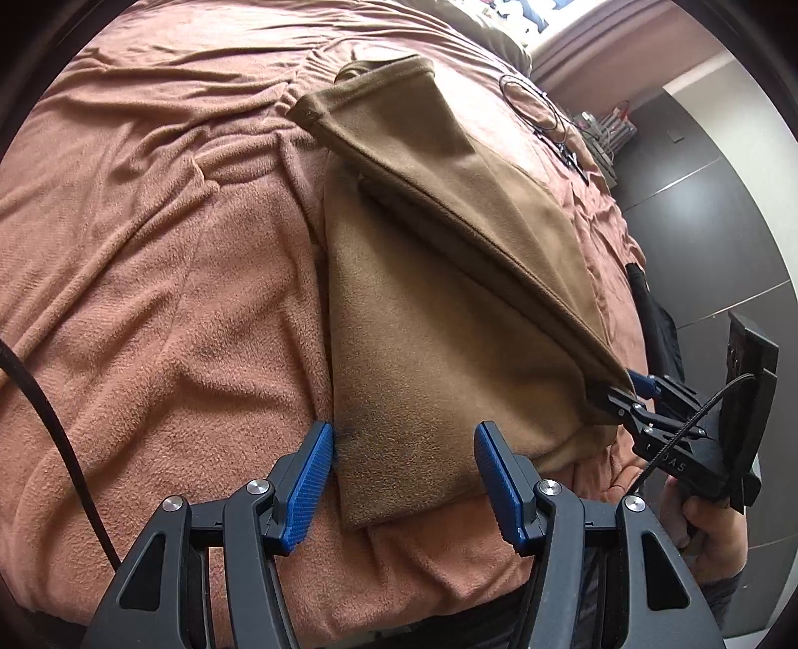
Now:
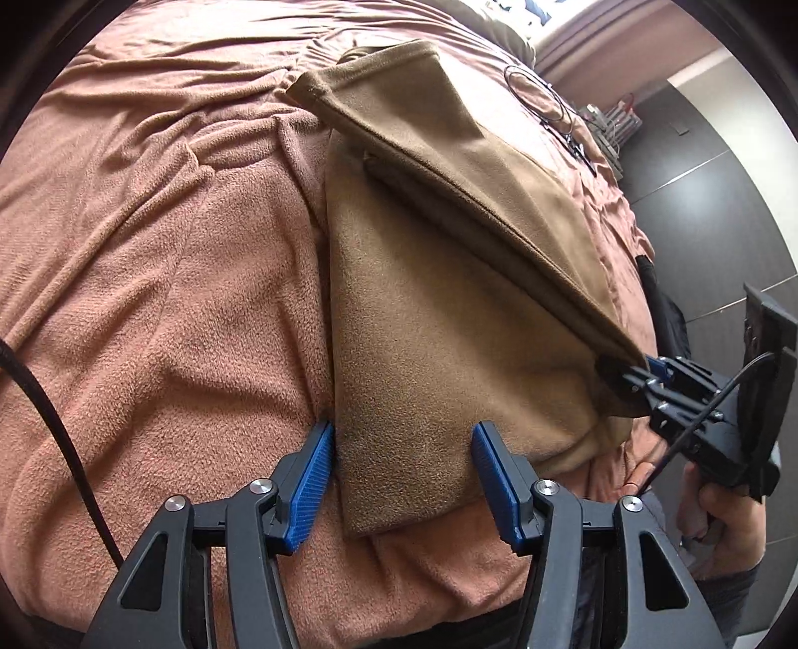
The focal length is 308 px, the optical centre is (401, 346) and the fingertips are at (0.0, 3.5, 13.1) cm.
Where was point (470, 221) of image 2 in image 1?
[457, 240]
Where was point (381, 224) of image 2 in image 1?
[376, 243]
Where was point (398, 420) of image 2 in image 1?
[391, 420]
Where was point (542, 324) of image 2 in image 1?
[528, 335]
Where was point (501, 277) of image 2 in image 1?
[488, 292]
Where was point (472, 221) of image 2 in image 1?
[459, 239]
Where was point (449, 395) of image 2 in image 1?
[440, 398]
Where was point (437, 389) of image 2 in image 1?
[428, 392]
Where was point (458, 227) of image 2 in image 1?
[447, 245]
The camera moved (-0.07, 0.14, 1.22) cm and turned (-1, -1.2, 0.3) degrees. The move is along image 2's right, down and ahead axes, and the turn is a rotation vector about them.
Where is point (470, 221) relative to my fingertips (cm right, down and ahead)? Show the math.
Same point in image 1: (457, 240)
Lens distortion: too large to triangulate
Depth by eye ≈ 14.1 cm
Right of the camera ≈ 3.4 cm
Down from the camera ≈ -6.1 cm
Offset = (right, down, depth) - fingertips = (3.4, -6.1, 14.1) - (0.0, 3.5, 13.1) = (3.4, -9.6, 1.0) cm
Would the fingertips close on that exact spot? no
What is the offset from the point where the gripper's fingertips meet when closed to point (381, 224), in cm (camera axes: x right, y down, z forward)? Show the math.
Same point in image 1: (376, 243)
Lens distortion: too large to triangulate
Depth by eye ≈ 13.2 cm
Right of the camera ≈ -0.9 cm
Down from the camera ≈ -5.5 cm
Offset = (right, down, depth) - fingertips = (-0.9, -5.5, 13.2) - (0.0, 3.5, 13.1) = (-0.9, -9.0, 0.1) cm
Would the fingertips close on that exact spot? no
